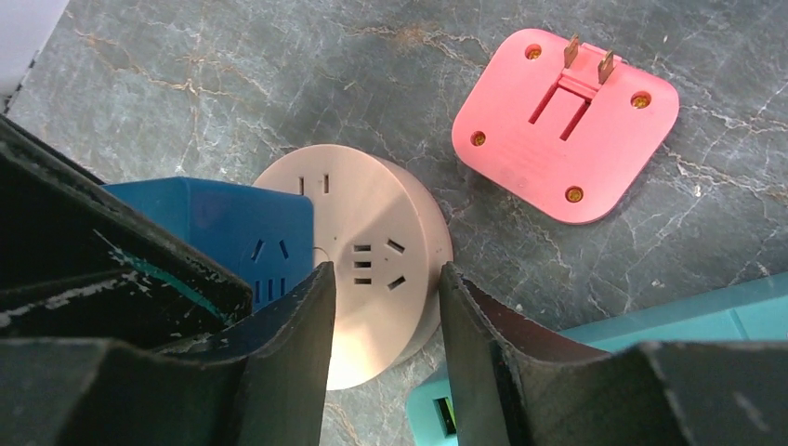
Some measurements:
Operator: Measuring horizontal pixel position from the image's left edge, is the teal power strip @ x=734, y=313 nearer to that edge than the pink adapter @ x=565, y=121?
1) yes
2) no
Robot: 2
Operator: Shifting the gripper to the camera's left: is that moving closer to the pink adapter @ x=565, y=121?
1) yes
2) no
Robot: 2
